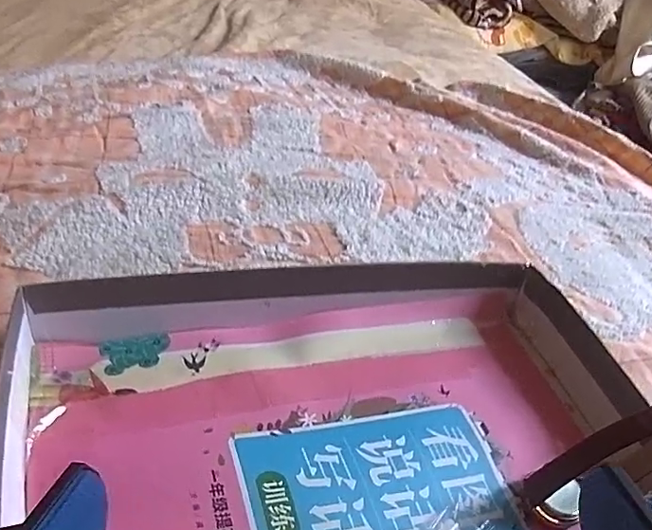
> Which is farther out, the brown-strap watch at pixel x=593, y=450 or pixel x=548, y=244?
That's pixel x=548, y=244.
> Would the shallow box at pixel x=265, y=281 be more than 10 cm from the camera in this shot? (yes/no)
yes
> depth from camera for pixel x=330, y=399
Somewhere near 28.6 cm.
